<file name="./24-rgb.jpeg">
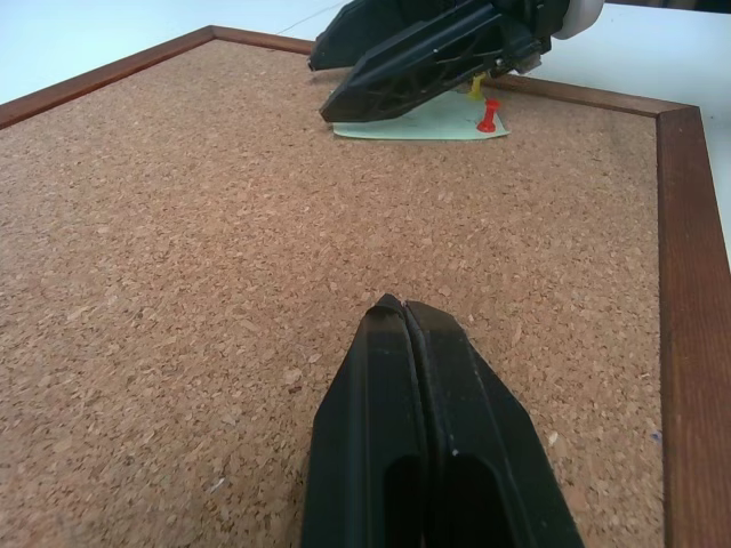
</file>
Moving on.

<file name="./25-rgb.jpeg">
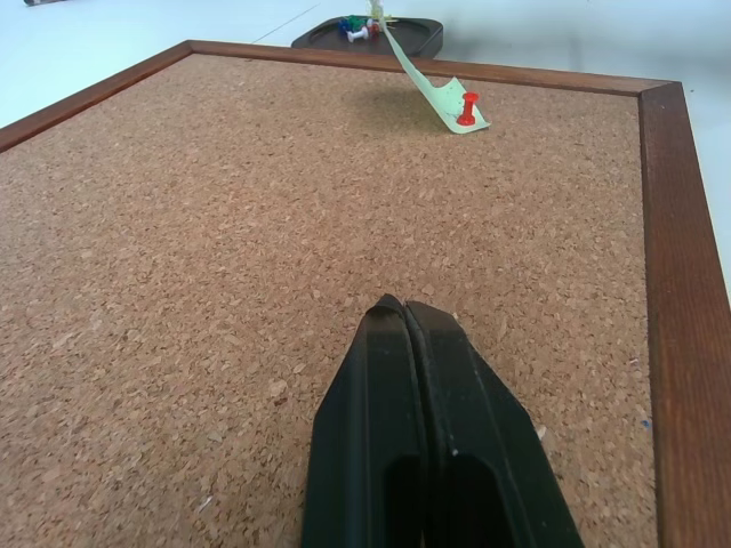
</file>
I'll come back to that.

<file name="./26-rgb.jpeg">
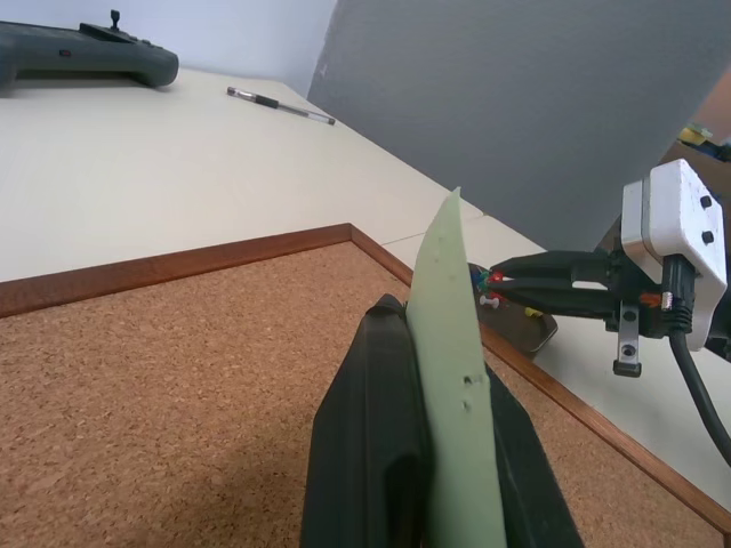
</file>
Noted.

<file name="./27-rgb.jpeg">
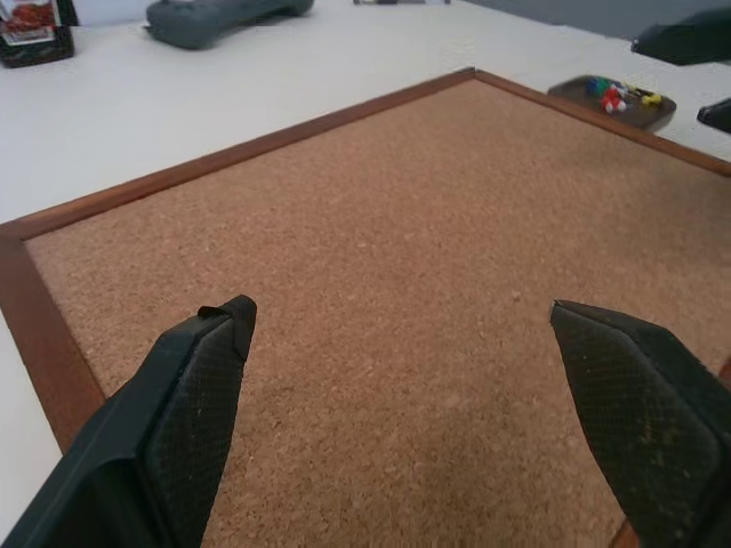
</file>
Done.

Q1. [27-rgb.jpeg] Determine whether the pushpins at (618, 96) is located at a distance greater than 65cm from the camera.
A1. no

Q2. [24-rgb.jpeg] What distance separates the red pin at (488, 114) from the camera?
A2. 19.7cm

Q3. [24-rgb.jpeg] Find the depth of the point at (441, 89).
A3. 18.9cm

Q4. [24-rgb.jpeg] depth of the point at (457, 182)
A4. 16.6cm

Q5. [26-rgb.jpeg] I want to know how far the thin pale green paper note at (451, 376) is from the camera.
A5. 6.4cm

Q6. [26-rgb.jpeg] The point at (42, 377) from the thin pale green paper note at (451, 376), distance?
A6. 14.7cm

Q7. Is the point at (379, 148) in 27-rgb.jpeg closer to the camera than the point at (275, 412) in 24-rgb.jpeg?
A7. no

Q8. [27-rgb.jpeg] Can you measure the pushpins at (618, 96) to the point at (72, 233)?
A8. 42.2cm

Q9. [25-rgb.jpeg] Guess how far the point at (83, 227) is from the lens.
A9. 15.4cm

